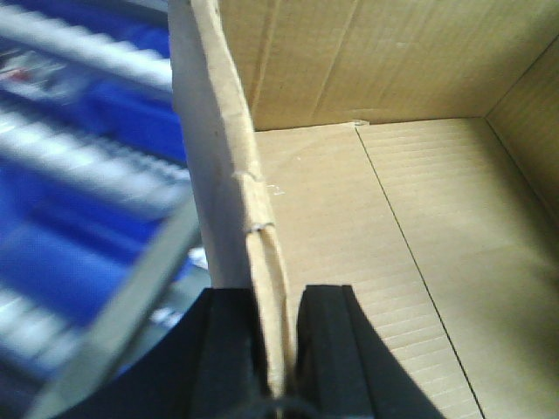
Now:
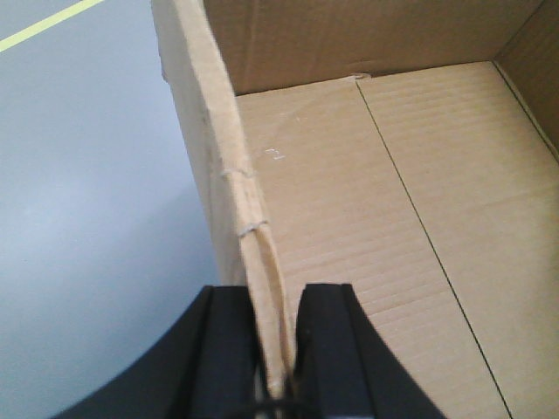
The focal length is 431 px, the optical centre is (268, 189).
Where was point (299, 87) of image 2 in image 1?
[299, 128]
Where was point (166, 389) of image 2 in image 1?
on the gripper
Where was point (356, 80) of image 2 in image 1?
[356, 126]
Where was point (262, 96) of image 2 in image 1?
[264, 134]
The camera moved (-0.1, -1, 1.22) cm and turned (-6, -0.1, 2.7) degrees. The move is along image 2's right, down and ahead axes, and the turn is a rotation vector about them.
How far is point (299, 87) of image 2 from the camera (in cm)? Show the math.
Match in image 1: (299, 128)
Lens distortion: small
With the camera's turn undone = (299, 128) rotated by (6, 0.1, -2.7) degrees = (296, 80)
Shift in y = 80 - 87 = -7 px, too small to triangulate
Depth by eye ~ 35.7 cm
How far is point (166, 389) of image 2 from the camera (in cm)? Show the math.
Match in image 1: it moves with the camera, so can't triangulate
Depth by eye ~ 6.6 cm
